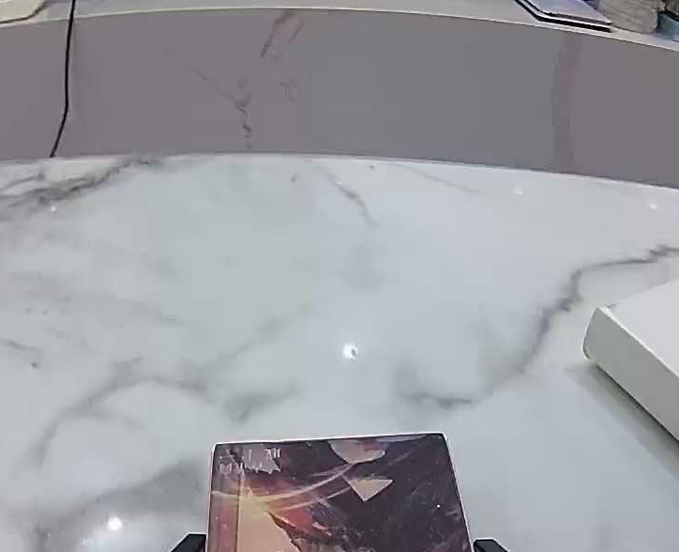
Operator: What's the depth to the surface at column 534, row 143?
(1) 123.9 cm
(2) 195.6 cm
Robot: (1) 123.9 cm
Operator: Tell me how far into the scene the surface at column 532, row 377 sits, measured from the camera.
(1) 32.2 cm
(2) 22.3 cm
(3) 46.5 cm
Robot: (2) 22.3 cm
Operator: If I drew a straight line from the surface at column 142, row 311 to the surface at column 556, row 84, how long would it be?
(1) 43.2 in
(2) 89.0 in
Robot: (1) 43.2 in
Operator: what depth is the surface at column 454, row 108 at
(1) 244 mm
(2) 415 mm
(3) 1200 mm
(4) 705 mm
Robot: (3) 1200 mm
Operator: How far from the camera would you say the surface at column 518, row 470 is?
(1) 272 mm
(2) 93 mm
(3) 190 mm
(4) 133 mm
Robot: (3) 190 mm
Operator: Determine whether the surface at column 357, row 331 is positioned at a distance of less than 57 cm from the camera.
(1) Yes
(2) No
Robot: (1) Yes
